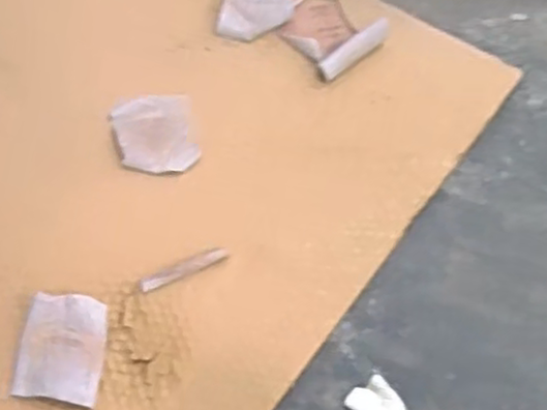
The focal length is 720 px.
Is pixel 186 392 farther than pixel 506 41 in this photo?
No

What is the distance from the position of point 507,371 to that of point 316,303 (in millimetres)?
221

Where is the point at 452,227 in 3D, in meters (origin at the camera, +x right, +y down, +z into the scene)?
(0.216, 0.029, 0.919)

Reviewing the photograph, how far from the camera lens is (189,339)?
799mm

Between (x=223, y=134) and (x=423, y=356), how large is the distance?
375 millimetres

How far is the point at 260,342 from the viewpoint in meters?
0.802

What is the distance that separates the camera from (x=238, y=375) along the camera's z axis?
77.8 cm

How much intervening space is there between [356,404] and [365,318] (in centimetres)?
10.2

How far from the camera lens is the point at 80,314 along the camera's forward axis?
2.557 ft

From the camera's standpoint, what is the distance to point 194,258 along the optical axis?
85.3cm

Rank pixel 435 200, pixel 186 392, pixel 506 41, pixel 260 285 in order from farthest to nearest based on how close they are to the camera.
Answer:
pixel 506 41 → pixel 435 200 → pixel 260 285 → pixel 186 392

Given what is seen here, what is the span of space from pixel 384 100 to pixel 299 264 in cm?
27.8

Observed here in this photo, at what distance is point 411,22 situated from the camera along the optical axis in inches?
41.54

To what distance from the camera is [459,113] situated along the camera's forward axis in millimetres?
1001

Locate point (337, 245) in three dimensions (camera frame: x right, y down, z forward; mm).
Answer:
(75, 50, 881)

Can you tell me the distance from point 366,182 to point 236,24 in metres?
0.304

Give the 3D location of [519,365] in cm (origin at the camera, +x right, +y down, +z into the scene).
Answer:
(27.4, 18.3, 84.1)

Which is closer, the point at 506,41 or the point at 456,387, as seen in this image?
the point at 456,387

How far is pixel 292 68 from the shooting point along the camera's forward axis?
101.1 cm

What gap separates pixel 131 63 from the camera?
3.262 feet

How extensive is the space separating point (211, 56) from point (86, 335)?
1.459 feet

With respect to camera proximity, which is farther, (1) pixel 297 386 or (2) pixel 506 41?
(2) pixel 506 41

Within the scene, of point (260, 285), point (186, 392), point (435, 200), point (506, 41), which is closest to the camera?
point (186, 392)
